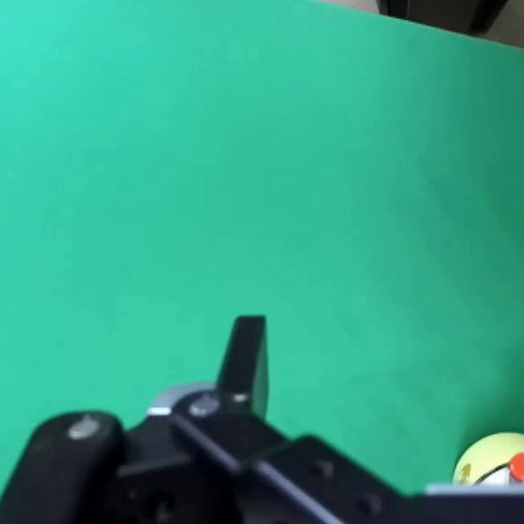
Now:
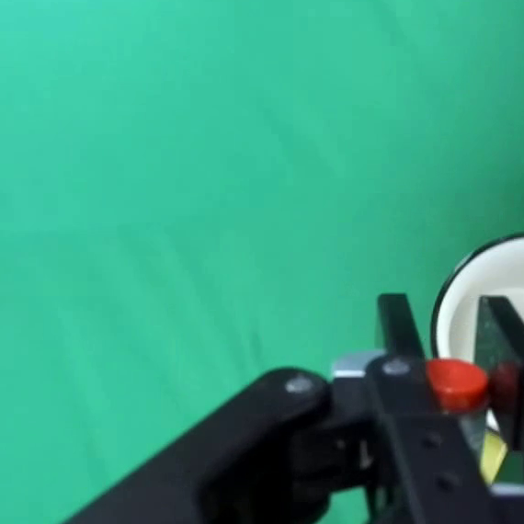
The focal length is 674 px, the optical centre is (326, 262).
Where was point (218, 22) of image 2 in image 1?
[240, 222]
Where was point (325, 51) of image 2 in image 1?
[336, 246]
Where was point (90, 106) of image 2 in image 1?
[146, 307]
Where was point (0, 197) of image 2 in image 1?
[91, 392]
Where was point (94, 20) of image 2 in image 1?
[130, 226]
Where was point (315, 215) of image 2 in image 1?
[348, 388]
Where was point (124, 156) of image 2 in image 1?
[185, 350]
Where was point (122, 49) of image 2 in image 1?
[162, 252]
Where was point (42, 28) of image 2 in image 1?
[86, 237]
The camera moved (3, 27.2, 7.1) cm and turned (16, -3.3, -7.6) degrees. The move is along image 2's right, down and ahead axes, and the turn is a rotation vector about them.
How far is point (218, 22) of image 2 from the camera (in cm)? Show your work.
Same point in image 1: (240, 222)
Lens distortion: small
Without the rotation = (240, 222) rotated by (-16, 3.3, 7.6) degrees = (271, 403)
Shift in y = 403 - 22 = 381 px
Pixels from centre = 403 - 262 = 141 px
Depth = (focal length * move down - pixels from centre * move ahead) / shift = (674 * 27.2 - 141 * 7.1) / 381 = (18332.8 - 1001.1) / 381 = 17331.7 / 381 = 45.5 cm
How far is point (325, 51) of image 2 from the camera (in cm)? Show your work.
Same point in image 1: (336, 246)
Lens distortion: small
Without the rotation = (336, 246) rotated by (-16, 3.3, 7.6) degrees = (365, 442)
Shift in y = 442 - 51 = 391 px
Pixels from centre = 442 - 262 = 180 px
Depth = (focal length * move down - pixels from centre * move ahead) / shift = (674 * 27.2 - 180 * 7.1) / 391 = (18332.8 - 1278) / 391 = 17054.8 / 391 = 43.6 cm
